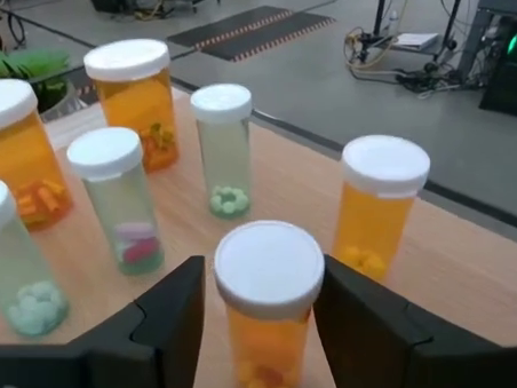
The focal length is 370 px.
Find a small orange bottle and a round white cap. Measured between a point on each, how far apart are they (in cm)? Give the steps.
Small orange bottle: at (269, 256), depth: about 9.0 cm
Round white cap: at (386, 161), depth: about 11.7 cm
Offset across the image: about 4.8 cm
Depth offset = 11.7 - 9.0 = 2.7 cm
Straight-line distance = sqrt(offset across the image^2 + depth offset^2) = sqrt(4.8^2 + 2.7^2) = 5.5 cm
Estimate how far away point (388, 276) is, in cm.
15.6
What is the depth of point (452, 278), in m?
0.154
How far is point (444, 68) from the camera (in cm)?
255.6
